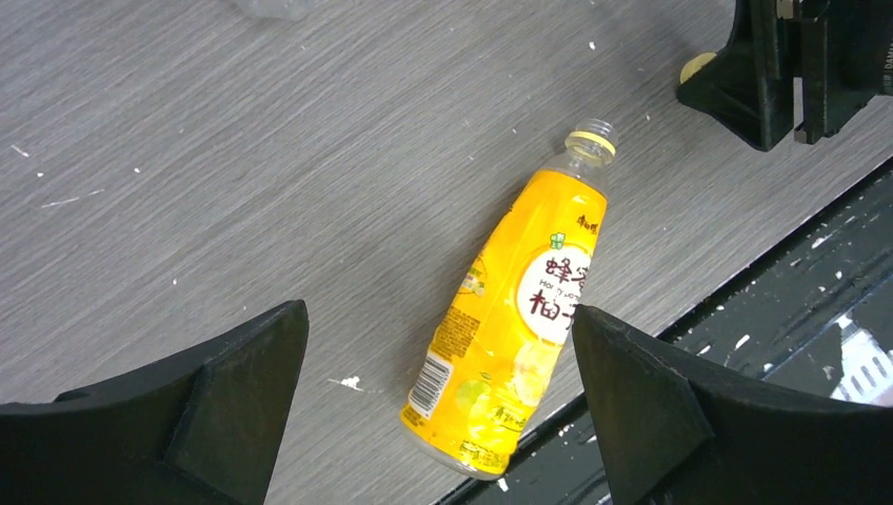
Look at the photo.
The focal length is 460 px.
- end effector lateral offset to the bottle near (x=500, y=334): Right 1.3 in.
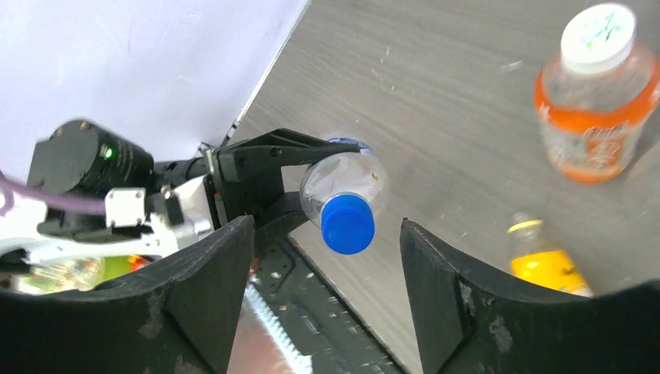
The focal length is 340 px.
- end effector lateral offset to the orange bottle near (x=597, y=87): Right 6.2 in.
